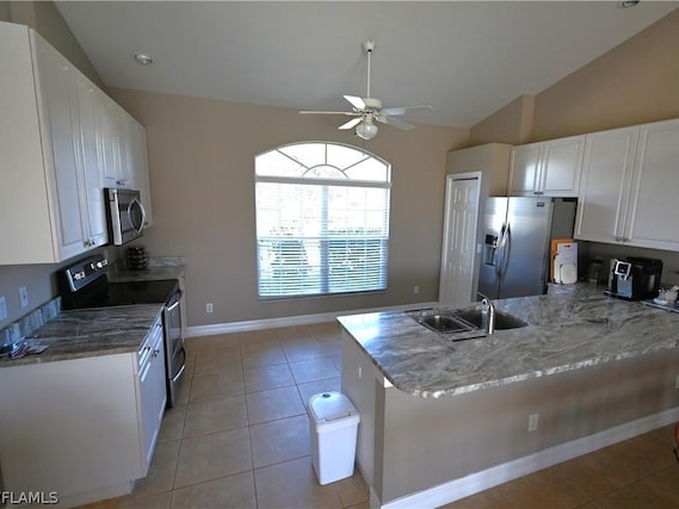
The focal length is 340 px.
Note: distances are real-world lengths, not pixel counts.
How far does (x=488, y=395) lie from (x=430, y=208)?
348 cm

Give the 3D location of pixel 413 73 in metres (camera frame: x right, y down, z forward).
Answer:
(0.78, -1.91, 3.49)

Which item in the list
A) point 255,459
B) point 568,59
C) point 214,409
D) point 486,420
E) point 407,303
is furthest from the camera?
point 407,303

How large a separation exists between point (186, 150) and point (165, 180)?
0.42m

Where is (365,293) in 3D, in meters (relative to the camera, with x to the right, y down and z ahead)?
(0.40, 0.58, 4.94)

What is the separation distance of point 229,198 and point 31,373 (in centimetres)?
270

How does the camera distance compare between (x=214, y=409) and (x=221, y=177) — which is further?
(x=221, y=177)

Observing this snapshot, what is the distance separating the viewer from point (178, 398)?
297 cm

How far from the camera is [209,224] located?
411 centimetres

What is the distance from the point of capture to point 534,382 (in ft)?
6.52

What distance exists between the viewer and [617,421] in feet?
7.61

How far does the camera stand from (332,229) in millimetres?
4604

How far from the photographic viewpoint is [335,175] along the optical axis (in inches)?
177

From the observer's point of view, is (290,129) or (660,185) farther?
(290,129)

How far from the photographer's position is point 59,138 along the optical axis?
5.85ft

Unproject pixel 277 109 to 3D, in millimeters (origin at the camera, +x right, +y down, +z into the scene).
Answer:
(-746, -1774, 4124)

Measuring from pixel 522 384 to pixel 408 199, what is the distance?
3.31 metres

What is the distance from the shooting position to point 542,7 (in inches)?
107

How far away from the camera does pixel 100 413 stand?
1878 millimetres

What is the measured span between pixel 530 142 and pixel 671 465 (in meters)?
3.51

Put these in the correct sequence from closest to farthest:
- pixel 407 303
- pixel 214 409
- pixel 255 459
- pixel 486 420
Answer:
1. pixel 486 420
2. pixel 255 459
3. pixel 214 409
4. pixel 407 303

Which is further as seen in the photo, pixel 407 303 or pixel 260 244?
pixel 407 303

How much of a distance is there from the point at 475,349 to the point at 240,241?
127 inches
